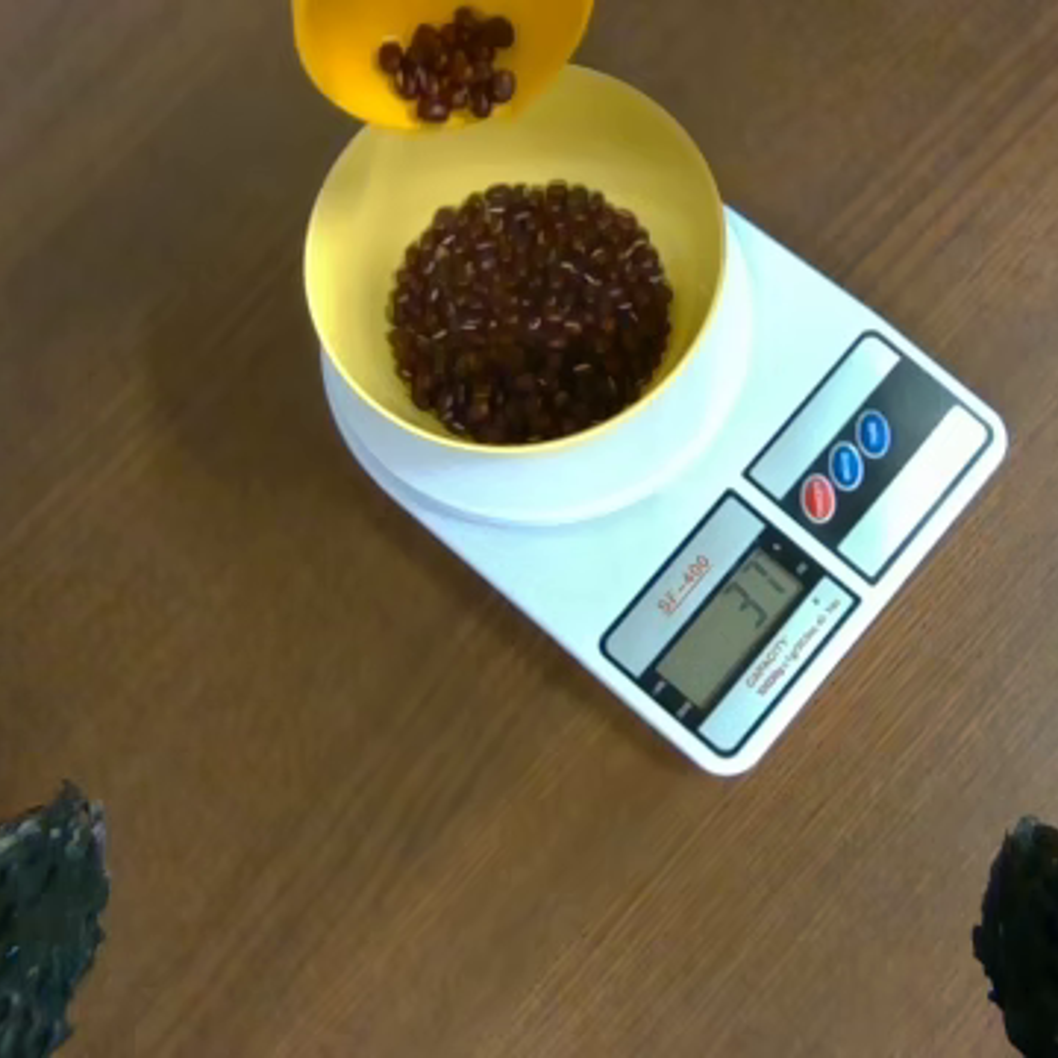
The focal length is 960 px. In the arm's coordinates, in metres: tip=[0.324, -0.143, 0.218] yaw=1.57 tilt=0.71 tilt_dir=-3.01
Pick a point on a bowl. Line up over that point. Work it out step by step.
Bowl: at (601, 142)
Spot straight below the gripper: (628, 799)
Gap right in the image ≈ -0.004 m
Gap up in the image ≈ 0.198 m
Image right, in the arm's axes = (cos(yaw), sin(yaw)) = (cos(1.57), sin(1.57)) = (0.001, 1.000)
Image up, in the arm's axes = (-sin(yaw), cos(yaw)) = (-1.000, 0.001)
Move = gap right × image right + gap up × image up = -0.004 × (0.001, 1.000) + 0.198 × (-1.000, 0.001) = (-0.198, -0.004) m
Target = tip + move = (0.324, -0.143) + (-0.198, -0.004) = (0.126, -0.147) m
Length of the move = √((-0.198)² + (-0.004)²) = 0.198 m
Lined up already (within 0.02 m)? 0.198 ≥ 0.02, so no
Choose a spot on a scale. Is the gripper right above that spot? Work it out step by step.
Scale: at (706, 545)
Spot straight below the gripper: (628, 799)
Gap right in the image ≈ 0.027 m
Gap up in the image ≈ 0.080 m
Image right, in the arm's axes = (cos(yaw), sin(yaw)) = (cos(1.57), sin(1.57)) = (0.001, 1.000)
Image up, in the arm's axes = (-sin(yaw), cos(yaw)) = (-1.000, 0.001)
Move = gap right × image right + gap up × image up = 0.027 × (0.001, 1.000) + 0.080 × (-1.000, 0.001) = (-0.080, 0.027) m
Target = tip + move = (0.324, -0.143) + (-0.080, 0.027) = (0.244, -0.116) m
Length of the move = √((-0.080)² + 0.027²) = 0.084 m
Lined up (within 0.02 m)? 0.084 ≥ 0.02, so no
